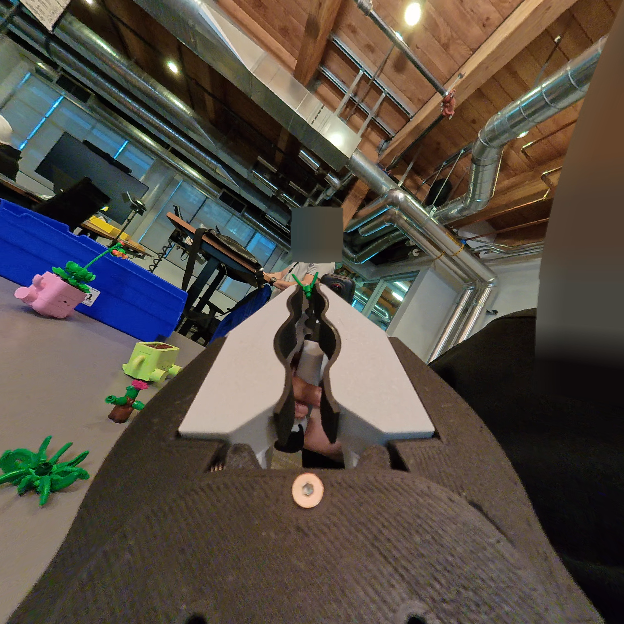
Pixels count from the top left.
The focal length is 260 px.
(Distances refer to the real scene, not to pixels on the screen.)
Going straight from point <343, 377> to point <582, 520> covers 229 millimeters.
Measured from the camera, point <582, 520> is 175 millimeters away.
The estimated depth of point <396, 330> from the camera is 3305 millimeters.
